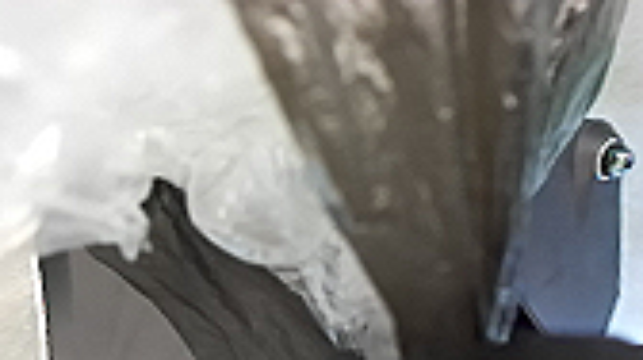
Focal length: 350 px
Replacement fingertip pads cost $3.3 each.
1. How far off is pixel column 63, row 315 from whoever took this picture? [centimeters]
approximately 23.3 cm
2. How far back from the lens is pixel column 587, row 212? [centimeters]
approximately 45.4 cm
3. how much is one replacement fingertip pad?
$3.3
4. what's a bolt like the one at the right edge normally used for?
Fastening parts together
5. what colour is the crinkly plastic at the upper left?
Clear to whitish
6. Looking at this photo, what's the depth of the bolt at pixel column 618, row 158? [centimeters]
approximately 44.1 cm
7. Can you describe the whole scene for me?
A blurry close-up shows a large shiny brownish piece, wide at the top and narrowing downward, in front of crumpled clear or white plastic. A dark, pointed, wrinkled shape is at the lower left. At the right edge there's a grey part with a metal fastener, probably part of the gripper.
